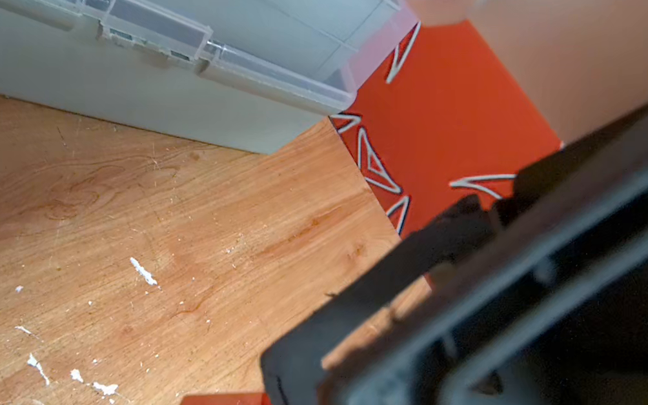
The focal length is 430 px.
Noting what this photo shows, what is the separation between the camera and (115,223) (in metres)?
0.32

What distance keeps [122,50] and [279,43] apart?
0.12 m

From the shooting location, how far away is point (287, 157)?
0.53m

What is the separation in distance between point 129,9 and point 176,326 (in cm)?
21.0

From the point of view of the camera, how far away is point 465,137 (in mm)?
637

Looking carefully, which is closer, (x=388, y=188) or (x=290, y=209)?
(x=290, y=209)

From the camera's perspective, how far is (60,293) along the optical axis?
26.6 centimetres

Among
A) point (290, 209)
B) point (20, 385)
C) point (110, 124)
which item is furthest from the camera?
point (290, 209)

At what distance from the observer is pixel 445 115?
64.4 cm

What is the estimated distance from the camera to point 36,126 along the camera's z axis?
1.019ft

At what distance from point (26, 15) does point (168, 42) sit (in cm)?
8.7

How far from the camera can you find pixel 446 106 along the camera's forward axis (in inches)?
25.23

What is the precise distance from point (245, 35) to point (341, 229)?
0.848 ft

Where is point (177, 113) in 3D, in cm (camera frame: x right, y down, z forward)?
(-13.0, -7.3, 37.6)

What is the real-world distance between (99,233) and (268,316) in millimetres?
167

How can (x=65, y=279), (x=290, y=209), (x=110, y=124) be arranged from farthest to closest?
(x=290, y=209) > (x=110, y=124) > (x=65, y=279)

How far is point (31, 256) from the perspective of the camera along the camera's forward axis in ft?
0.86

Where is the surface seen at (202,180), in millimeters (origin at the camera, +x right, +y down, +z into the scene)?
(-119, -20, 412)

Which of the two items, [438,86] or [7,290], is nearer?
[7,290]

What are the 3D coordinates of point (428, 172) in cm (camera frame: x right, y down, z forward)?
(14.0, -3.5, 66.5)

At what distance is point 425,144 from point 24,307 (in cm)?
54.6

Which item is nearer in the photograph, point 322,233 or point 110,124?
point 110,124

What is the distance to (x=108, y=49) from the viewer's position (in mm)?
287
